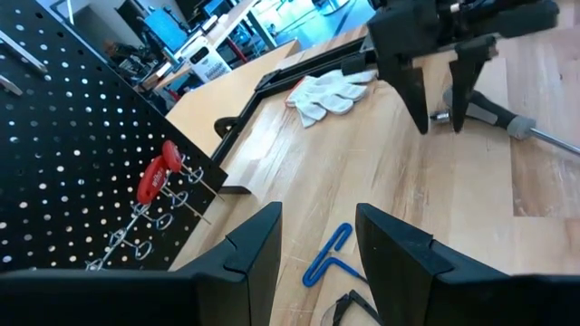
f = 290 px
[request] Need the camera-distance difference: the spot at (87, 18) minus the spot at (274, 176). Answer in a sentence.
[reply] The gap is 309.3 cm.
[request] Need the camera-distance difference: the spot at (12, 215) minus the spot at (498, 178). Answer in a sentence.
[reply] The gap is 4.3 cm.
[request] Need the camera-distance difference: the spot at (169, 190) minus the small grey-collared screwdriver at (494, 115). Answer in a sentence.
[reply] The gap is 12.7 cm.
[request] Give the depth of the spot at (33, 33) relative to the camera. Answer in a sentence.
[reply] It's 32.6 cm away.
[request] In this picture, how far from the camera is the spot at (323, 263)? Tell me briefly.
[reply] Roughly 30.9 cm.
